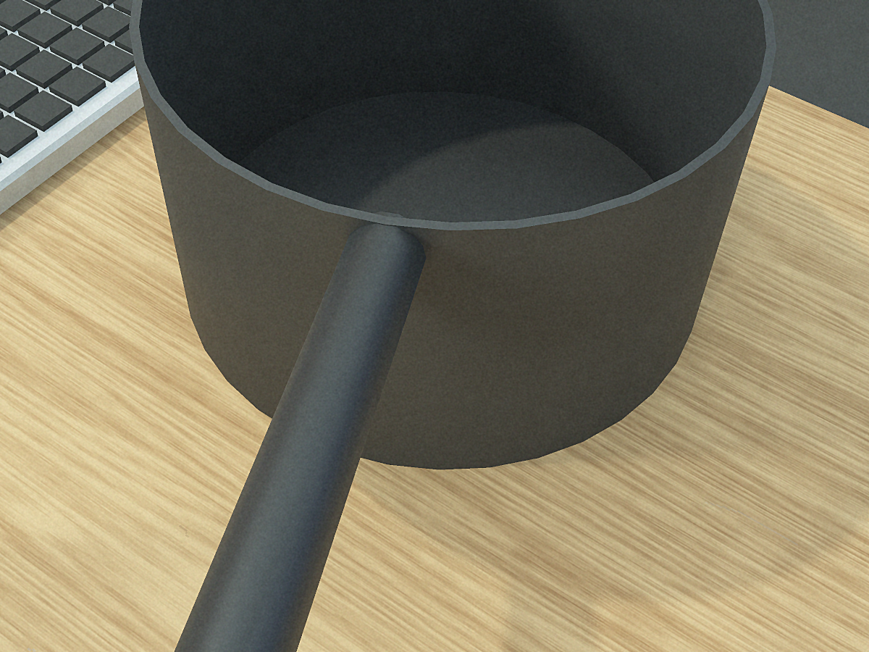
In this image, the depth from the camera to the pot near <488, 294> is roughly 36.0cm.
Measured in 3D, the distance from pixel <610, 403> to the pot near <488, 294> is 8.8cm.
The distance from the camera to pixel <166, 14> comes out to 42.9cm.
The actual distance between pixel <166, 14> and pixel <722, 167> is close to 19.0cm.
